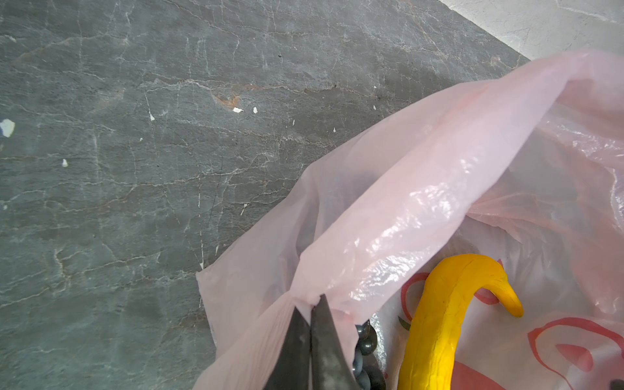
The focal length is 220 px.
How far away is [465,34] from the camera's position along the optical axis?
32.9 cm

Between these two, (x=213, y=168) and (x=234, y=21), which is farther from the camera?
(x=234, y=21)

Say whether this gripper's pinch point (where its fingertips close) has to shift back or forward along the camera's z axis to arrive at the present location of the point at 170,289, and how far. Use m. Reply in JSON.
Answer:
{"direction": "forward", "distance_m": 0.041}

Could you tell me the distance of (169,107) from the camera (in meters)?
0.160

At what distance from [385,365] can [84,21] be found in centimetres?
32.7

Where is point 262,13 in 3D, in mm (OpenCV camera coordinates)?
(-47, -154, 208)

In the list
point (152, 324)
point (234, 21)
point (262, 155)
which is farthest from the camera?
point (234, 21)

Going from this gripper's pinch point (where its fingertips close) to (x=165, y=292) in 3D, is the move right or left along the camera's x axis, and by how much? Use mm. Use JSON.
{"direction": "left", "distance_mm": 89}

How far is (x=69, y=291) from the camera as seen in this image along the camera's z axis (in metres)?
0.120

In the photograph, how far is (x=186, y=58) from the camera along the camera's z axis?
0.173 m

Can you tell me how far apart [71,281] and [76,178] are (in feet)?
0.184

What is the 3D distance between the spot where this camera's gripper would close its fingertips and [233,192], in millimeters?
100

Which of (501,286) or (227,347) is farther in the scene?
(501,286)

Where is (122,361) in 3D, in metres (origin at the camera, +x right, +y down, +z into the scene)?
(-0.105, 0.091, 0.121)

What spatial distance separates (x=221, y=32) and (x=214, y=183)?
126 millimetres

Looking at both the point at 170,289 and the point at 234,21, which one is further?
the point at 234,21

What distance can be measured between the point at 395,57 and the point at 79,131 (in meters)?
0.296

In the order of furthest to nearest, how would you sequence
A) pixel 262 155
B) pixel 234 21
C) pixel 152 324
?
pixel 234 21 → pixel 262 155 → pixel 152 324

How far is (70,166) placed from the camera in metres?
0.133

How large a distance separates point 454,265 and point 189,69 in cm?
26.8

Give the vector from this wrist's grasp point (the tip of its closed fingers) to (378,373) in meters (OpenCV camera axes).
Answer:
(0.050, 0.079, 0.067)

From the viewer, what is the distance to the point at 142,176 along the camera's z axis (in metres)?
0.144

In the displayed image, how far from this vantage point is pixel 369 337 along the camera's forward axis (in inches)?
5.92

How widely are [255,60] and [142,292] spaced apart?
0.183 metres

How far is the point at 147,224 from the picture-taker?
13.9cm

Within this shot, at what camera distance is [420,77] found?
0.268m

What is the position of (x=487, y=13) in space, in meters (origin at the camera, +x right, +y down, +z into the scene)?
(0.288, -0.264, 0.357)
